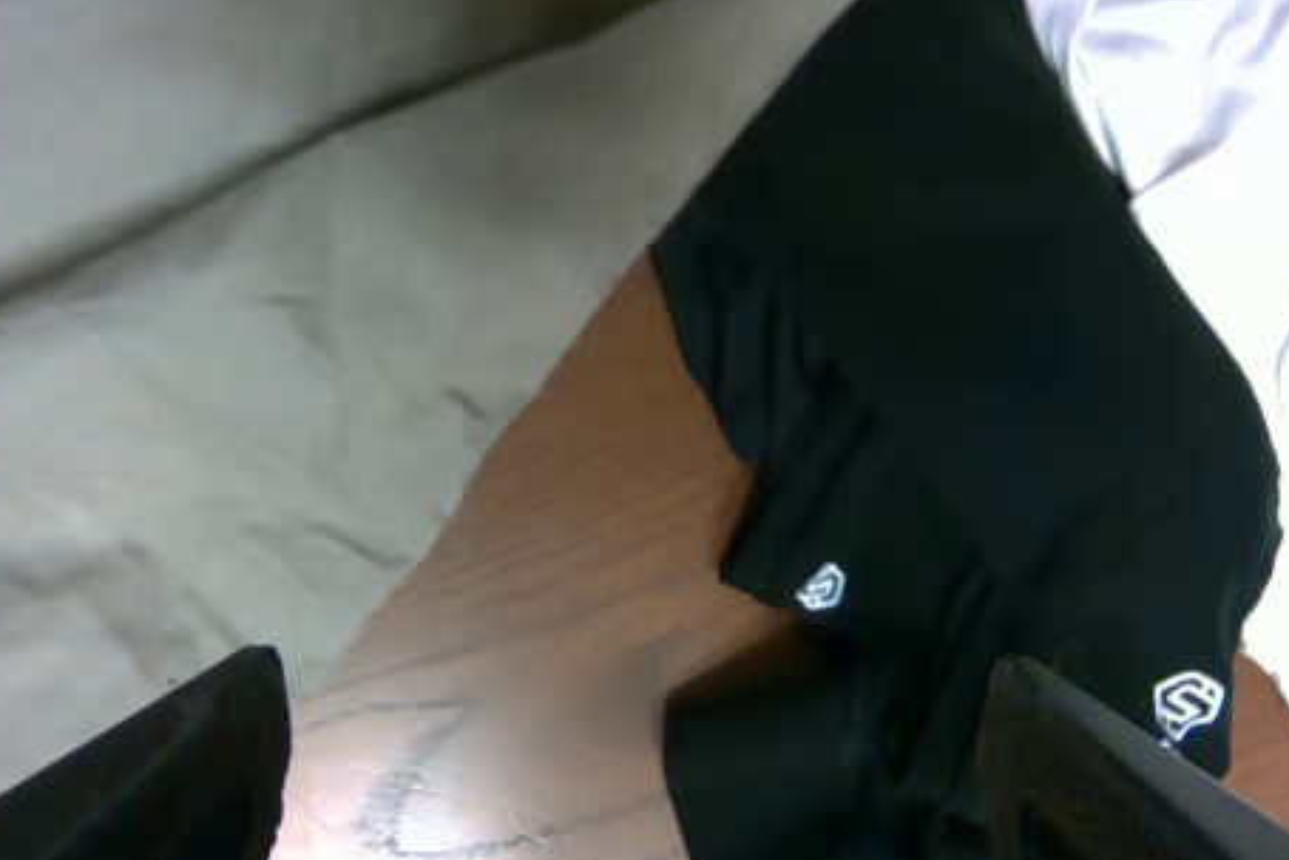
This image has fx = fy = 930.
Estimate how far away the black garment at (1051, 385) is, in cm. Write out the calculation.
True size ≈ 16.8 cm
Opposite edges: (709, 395), (1245, 380)
Size in pixels = √((1245 − 709)² + (395 − 380)²) = 536 px
Distance from the camera = focal length × true size ÷ size in pixels = 930 × 16.8 ÷ 536 = 29.1 cm
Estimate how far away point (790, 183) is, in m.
0.302
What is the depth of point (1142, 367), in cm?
28.0
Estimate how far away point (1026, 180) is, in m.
0.297
